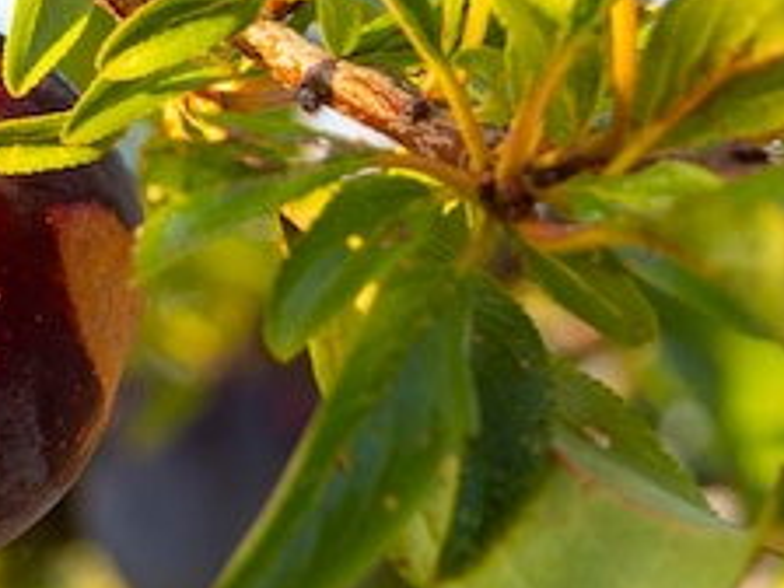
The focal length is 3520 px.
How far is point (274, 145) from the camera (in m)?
0.31
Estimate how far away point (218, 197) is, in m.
0.30
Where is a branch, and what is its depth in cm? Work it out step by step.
Position in the image: (351, 92)
Endpoints: (239, 33), (463, 152)
Apparent span = sqrt((463 - 239)**2 + (152 - 33)**2) = 254 px
True span ~ 2.4 cm
Distance = focal length * true span / apparent span = 3520 * 2.4 / 254 = 33.3 cm
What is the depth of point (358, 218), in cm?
31.0
